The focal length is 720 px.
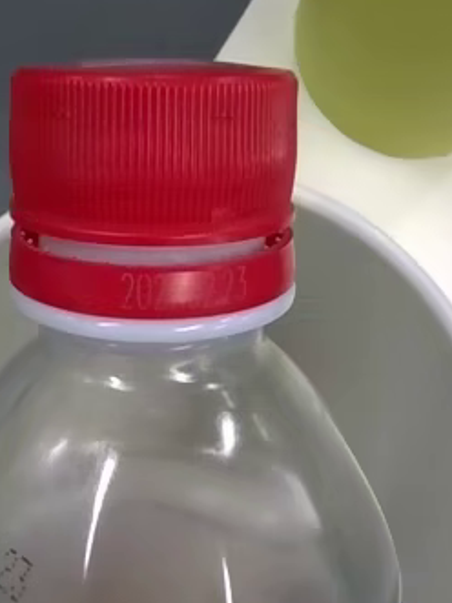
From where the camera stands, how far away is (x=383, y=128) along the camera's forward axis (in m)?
0.446

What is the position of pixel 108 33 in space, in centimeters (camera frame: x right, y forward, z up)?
(-19.6, 120.5, 44.2)

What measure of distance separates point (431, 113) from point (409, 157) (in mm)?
89

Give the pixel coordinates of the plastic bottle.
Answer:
(154, 500)

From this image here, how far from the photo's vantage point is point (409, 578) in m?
0.258

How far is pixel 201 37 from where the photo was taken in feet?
3.987

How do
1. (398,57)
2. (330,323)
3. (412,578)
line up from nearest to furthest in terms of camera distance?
(412,578)
(330,323)
(398,57)

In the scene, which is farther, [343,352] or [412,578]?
[343,352]

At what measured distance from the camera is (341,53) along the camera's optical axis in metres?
0.400

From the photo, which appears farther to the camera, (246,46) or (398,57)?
(246,46)

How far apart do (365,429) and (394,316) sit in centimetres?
6.1

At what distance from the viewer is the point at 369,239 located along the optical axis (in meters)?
0.239

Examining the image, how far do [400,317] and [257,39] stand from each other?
11.34 inches

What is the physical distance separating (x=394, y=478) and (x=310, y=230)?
104mm

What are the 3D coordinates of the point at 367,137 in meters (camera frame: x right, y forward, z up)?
(0.087, 0.468, 0.102)

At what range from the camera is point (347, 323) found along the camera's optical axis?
28.3cm

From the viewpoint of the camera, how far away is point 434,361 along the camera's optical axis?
0.251m

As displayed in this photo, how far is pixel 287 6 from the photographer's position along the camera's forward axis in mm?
484
